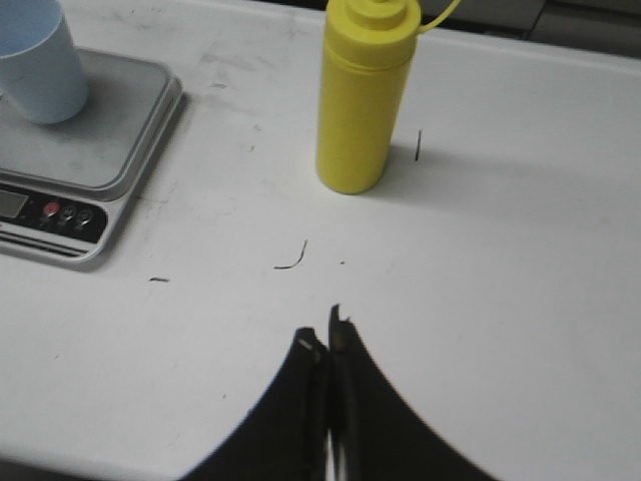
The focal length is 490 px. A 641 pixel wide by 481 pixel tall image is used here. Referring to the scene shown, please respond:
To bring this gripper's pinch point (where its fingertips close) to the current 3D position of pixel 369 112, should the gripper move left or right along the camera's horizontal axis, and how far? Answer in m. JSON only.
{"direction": "right", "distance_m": 0.033}

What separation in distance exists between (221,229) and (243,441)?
360 millimetres

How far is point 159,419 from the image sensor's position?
0.34 metres

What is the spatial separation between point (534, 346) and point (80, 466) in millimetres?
333

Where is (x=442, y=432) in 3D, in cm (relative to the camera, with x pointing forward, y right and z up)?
(34.6, 8.7, -14.2)

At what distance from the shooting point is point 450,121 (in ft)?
1.61

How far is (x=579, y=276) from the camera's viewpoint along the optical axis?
0.41 metres

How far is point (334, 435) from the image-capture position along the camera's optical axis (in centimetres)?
9.8

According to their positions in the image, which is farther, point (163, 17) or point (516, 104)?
point (163, 17)

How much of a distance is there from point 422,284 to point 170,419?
0.21 metres

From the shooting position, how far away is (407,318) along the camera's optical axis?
1.275 ft

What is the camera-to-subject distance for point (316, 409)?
7.9 centimetres

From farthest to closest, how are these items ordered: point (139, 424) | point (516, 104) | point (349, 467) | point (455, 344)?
point (516, 104), point (455, 344), point (139, 424), point (349, 467)

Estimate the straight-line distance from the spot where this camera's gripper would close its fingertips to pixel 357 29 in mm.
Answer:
242

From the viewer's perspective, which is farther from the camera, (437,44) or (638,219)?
(437,44)

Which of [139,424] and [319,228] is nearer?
[139,424]

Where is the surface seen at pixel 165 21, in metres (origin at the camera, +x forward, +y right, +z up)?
(0.547, -0.167, 0.228)

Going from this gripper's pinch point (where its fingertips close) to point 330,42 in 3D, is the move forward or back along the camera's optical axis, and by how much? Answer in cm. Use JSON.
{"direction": "forward", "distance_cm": 20.0}

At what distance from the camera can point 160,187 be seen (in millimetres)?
439

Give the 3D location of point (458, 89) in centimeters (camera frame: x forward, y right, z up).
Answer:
(51.3, 14.6, 14.4)

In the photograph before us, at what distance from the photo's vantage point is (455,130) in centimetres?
48.6

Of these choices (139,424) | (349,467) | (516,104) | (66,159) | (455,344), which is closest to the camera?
(349,467)

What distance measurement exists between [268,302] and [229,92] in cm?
22.9

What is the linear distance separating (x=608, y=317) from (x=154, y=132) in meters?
0.41

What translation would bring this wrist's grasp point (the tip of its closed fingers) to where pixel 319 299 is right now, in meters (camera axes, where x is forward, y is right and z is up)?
(0.278, -0.001, -0.024)

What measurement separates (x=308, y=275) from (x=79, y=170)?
0.670 feet

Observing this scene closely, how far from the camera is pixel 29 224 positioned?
39.4 cm
